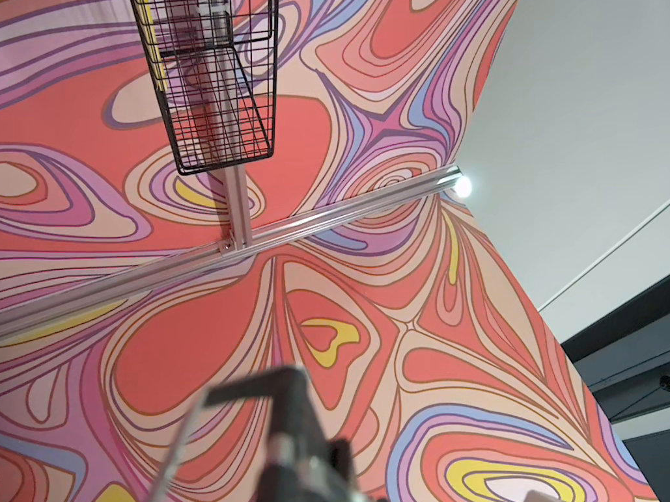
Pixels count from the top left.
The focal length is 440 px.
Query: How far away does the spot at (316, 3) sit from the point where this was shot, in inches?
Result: 21.6 inches
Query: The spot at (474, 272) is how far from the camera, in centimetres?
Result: 87.1 centimetres
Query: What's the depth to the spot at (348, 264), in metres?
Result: 0.854 metres
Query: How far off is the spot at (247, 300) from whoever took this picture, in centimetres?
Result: 79.6 centimetres
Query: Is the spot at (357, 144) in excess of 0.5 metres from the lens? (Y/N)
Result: Y
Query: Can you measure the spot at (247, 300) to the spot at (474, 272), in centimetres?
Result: 44.9 centimetres
